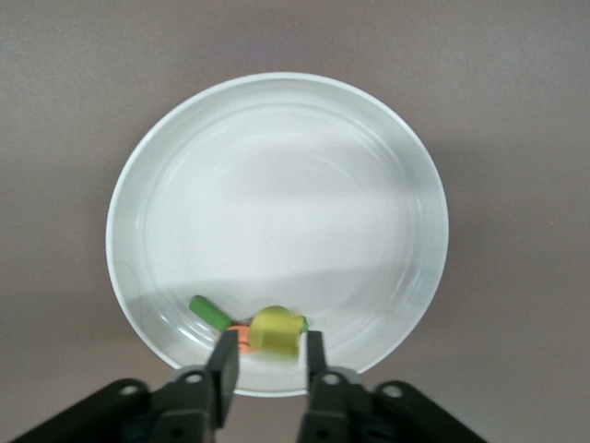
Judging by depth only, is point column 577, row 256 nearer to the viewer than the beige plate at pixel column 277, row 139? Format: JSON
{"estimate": false}
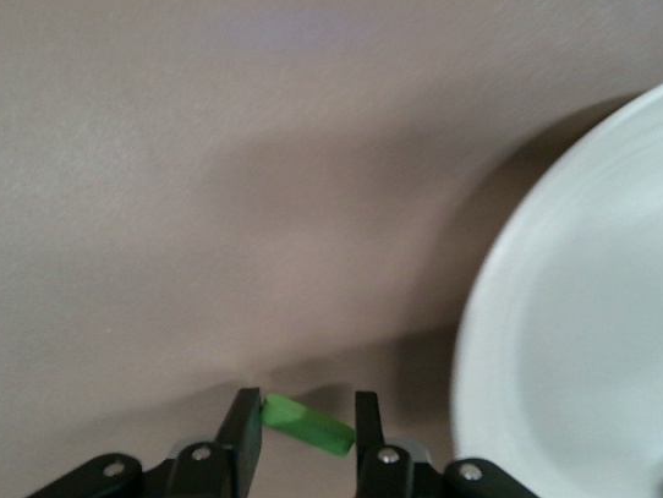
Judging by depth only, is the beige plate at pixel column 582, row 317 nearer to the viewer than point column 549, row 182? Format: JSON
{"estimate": false}
